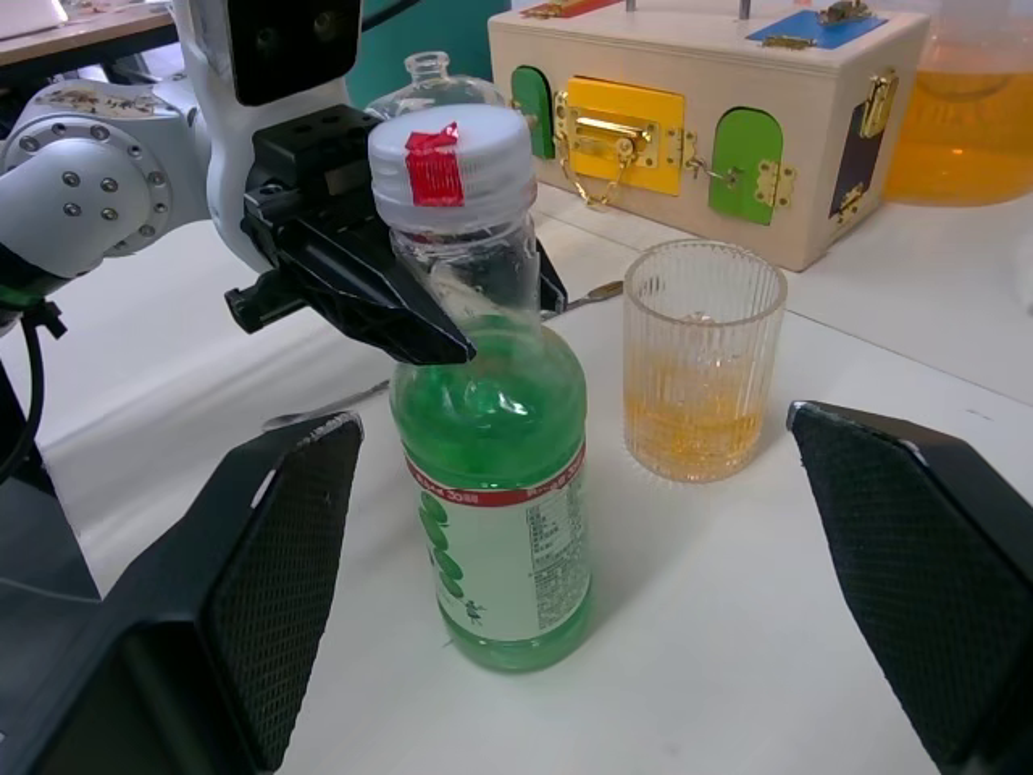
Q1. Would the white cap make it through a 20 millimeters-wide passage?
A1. no

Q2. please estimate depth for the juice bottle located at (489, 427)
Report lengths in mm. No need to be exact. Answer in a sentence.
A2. The depth of the juice bottle located at (489, 427) is 171 millimeters.

